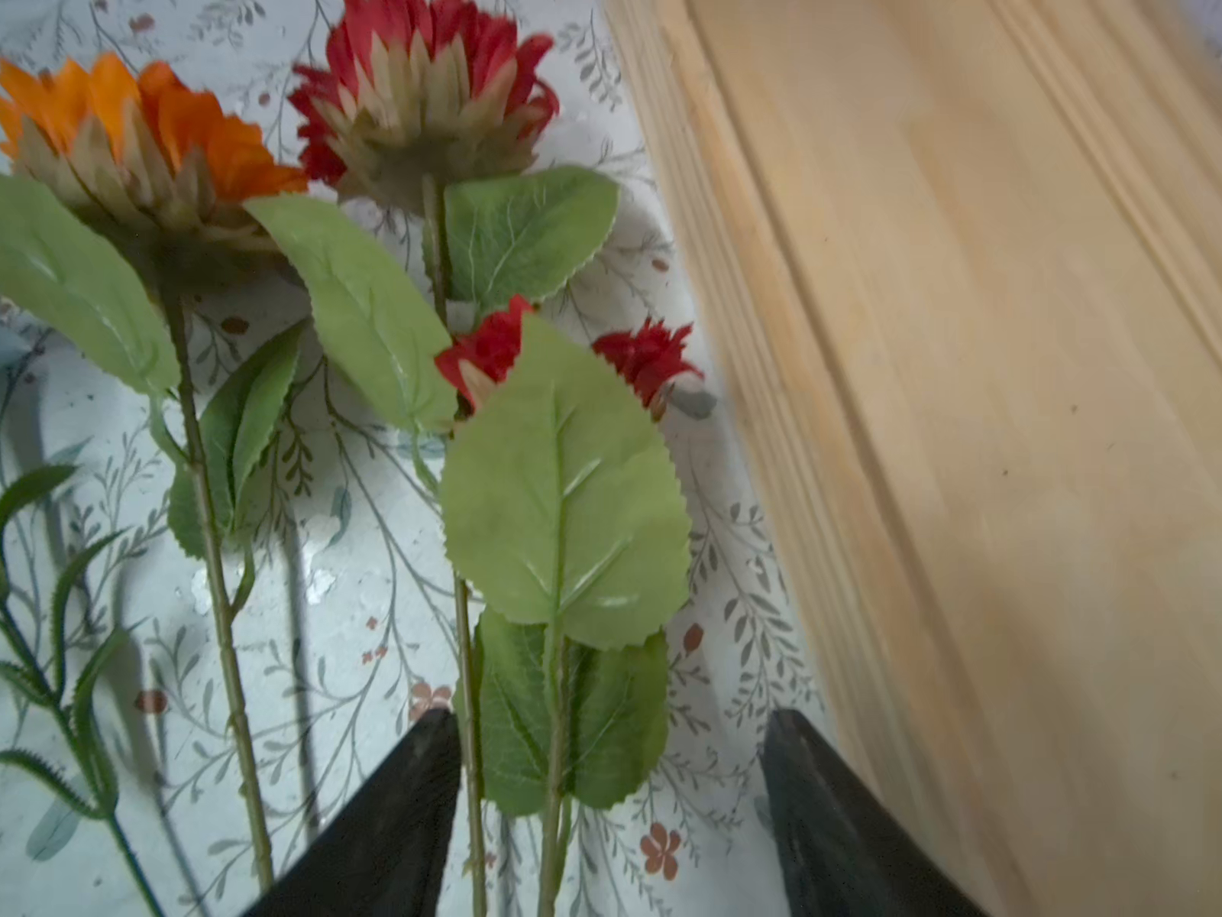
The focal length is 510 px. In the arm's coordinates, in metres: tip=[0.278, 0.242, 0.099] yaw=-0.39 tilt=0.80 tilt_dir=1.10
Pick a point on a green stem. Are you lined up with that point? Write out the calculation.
Green stem: pixel (196, 466)
Going straight down, the gripper lands at: (597, 702)
Offset right in the image ≈ -0.130 m
Offset up in the image ≈ 0.064 m
Image right, in the arm's axes = (cos(yaw), sin(yaw)) = (cos(-0.39), sin(-0.39)) = (0.925, -0.380)
Image up, in the arm's axes = (-sin(yaw), cos(yaw)) = (0.380, 0.925)
Move = offset right × image right + offset up × image up = -0.130 × (0.925, -0.380) + 0.064 × (0.380, 0.925) = (-0.096, 0.109) m
Target = tip + move = (0.278, 0.242) + (-0.096, 0.109) = (0.182, 0.351) m
Distance to move = √((-0.096)² + 0.109²) = 0.145 m
Lined up (within 0.02 m)? 0.145 ≥ 0.02, so no
